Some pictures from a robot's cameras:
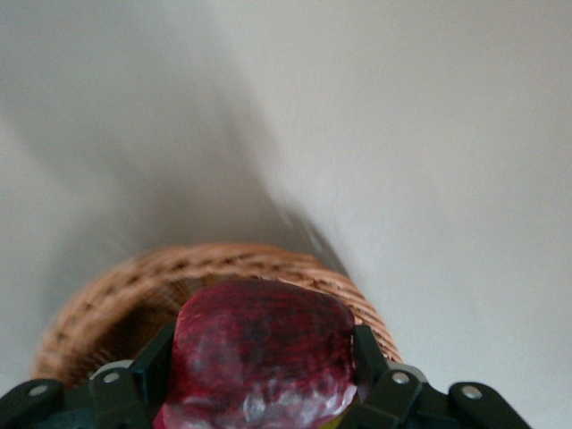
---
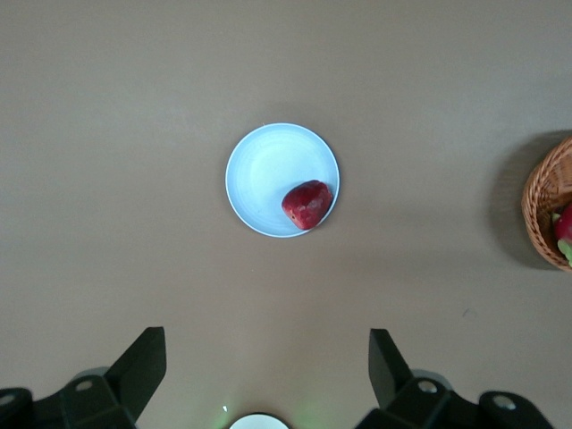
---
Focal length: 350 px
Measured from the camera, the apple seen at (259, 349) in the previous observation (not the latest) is 132 mm away.
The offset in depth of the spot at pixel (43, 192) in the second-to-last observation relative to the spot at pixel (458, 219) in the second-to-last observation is -49 mm.
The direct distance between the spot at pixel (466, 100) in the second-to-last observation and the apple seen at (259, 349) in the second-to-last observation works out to 227 mm.
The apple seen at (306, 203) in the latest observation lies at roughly 561 mm from the camera.
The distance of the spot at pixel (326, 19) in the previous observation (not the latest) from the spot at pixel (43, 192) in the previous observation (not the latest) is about 219 mm.
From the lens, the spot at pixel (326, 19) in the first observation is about 219 mm away.
